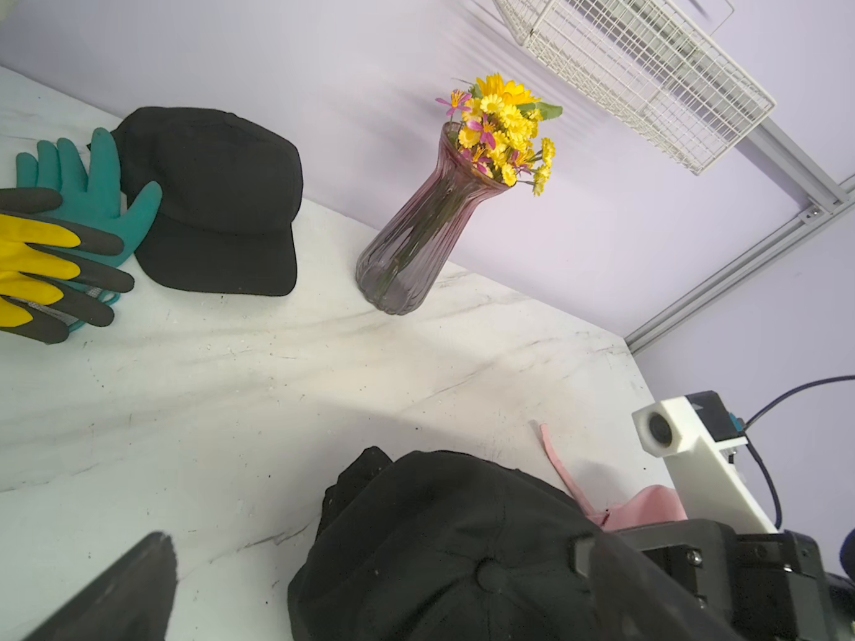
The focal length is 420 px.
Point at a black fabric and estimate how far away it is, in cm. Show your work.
Position in the image: (224, 166)
Edge pixels: (200, 291), (210, 109)
Span in the image = sqrt((210 - 200)**2 + (291 - 109)**2) = 182 px
Actual span ~ 19.6 cm
Depth = focal length * actual span / span in the image = 420 * 19.6 / 182 = 45.2 cm
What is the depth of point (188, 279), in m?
0.42
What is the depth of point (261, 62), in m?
0.51
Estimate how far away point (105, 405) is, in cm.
32.7
